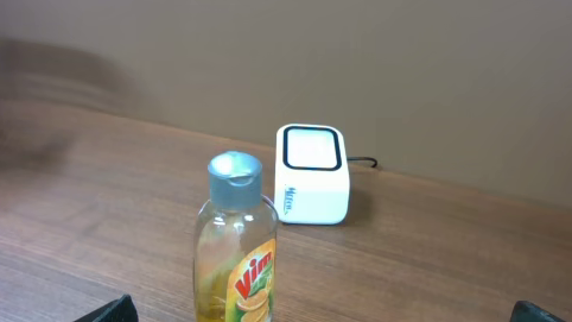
[request] When rendering a z-buffer whose values increase with distance from the camera, which has the smaller value, the white barcode scanner or the bottle at x=235, y=231?
[reply] the bottle
[request] From the wrist camera's view, if the gripper slides left, is it moving toward or away from the bottle at x=235, y=231?
[reply] toward
